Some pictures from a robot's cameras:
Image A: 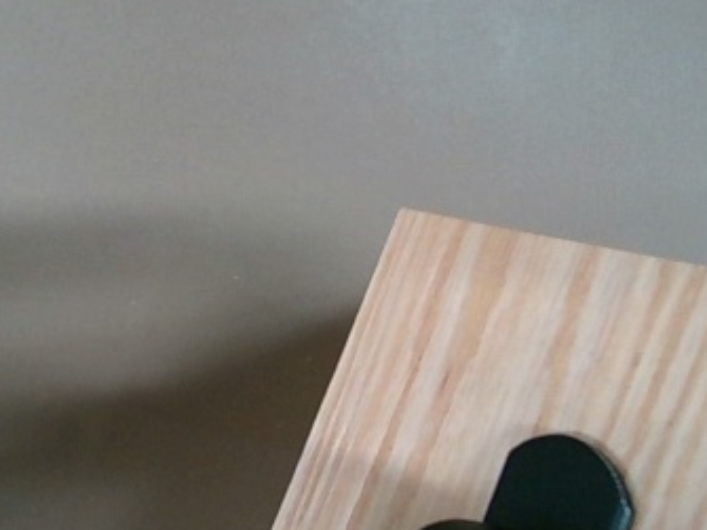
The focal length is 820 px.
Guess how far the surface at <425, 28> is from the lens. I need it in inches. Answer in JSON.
{"result_in": 16.2}

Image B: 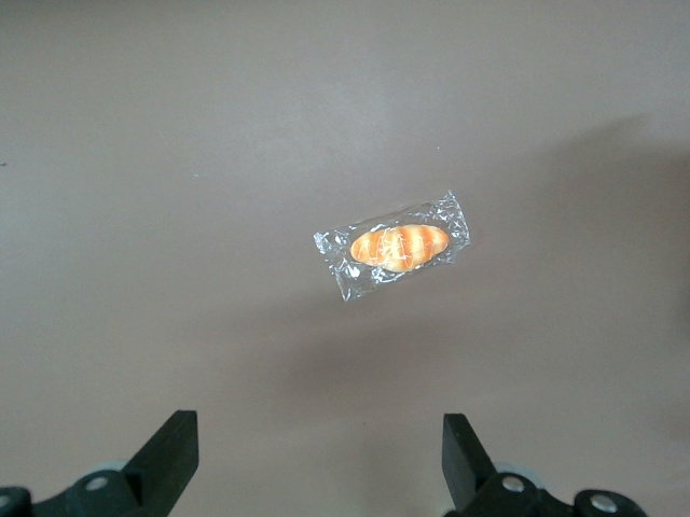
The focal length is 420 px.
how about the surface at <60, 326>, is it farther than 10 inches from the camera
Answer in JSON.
{"result": true}

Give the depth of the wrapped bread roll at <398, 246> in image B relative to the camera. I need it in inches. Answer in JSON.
{"result_in": 22.6}

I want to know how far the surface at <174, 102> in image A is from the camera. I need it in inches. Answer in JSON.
{"result_in": 13.6}

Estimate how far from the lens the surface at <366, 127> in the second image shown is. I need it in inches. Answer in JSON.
{"result_in": 22.1}

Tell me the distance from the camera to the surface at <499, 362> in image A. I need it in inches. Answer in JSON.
{"result_in": 7.1}

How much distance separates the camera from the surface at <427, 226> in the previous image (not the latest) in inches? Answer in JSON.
{"result_in": 8.2}

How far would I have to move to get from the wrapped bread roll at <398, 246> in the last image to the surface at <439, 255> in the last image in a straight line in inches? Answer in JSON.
{"result_in": 2.5}

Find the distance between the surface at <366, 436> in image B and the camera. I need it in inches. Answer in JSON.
{"result_in": 25.1}

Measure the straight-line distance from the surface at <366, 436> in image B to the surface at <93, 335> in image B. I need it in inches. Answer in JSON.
{"result_in": 17.1}

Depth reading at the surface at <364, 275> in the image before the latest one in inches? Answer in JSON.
{"result_in": 16.4}

